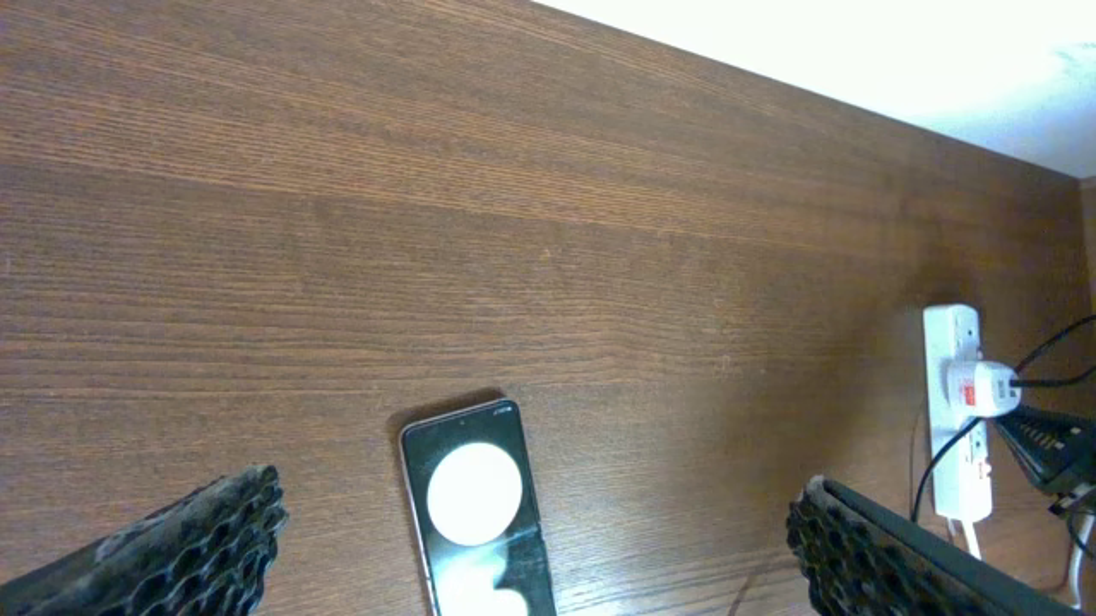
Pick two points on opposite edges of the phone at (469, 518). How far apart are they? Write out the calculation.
Real size: about 7.1 cm
Edges: (417, 529), (536, 505)
Size in pixels = sqrt((536 - 417)^2 + (529 - 505)^2) = 121 px
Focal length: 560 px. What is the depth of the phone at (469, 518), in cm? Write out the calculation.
Distance = focal length * real size / size in pixels = 560 * 7.1 / 121 = 32.9 cm
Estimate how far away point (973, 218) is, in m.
0.621
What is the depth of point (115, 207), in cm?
25.4
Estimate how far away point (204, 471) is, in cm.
26.1
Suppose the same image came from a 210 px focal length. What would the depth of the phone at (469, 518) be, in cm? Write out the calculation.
Distance = focal length * real size / size in pixels = 210 * 7.1 / 121 = 12.3 cm
